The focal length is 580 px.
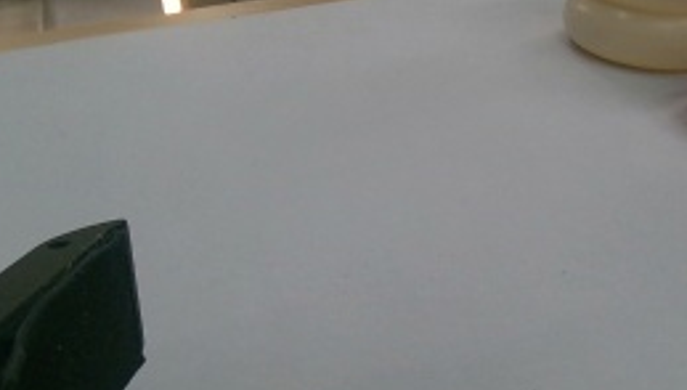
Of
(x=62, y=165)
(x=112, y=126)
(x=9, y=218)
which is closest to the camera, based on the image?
(x=9, y=218)

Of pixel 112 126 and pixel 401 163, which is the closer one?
pixel 401 163

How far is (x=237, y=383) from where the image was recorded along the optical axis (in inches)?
6.18

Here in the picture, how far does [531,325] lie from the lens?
17.3 cm

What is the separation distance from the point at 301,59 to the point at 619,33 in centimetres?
18.2

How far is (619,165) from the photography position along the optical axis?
24.7 cm

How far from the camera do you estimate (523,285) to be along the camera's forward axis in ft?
0.615

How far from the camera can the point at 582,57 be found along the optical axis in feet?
1.140

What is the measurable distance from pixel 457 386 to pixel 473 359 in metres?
0.011

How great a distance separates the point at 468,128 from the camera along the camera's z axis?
277 mm

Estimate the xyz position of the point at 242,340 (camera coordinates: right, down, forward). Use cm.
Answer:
(-3.0, 4.4, 17.0)

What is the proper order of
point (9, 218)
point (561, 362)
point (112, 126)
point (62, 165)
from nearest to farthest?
point (561, 362) → point (9, 218) → point (62, 165) → point (112, 126)

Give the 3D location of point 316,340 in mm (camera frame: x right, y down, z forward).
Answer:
(-8, 43, 169)

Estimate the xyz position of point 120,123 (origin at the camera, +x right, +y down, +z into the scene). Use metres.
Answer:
(-0.110, -0.035, 0.290)

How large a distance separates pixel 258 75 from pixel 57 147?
116 millimetres

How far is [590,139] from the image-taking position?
267 millimetres

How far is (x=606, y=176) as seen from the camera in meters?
0.241

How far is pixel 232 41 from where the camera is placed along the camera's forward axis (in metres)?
0.382

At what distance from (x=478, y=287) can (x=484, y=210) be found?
0.044m

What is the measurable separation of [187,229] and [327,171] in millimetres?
65

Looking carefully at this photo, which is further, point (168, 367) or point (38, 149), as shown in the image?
point (38, 149)

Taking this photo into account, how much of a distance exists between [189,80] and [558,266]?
228 millimetres

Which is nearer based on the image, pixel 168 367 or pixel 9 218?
pixel 168 367
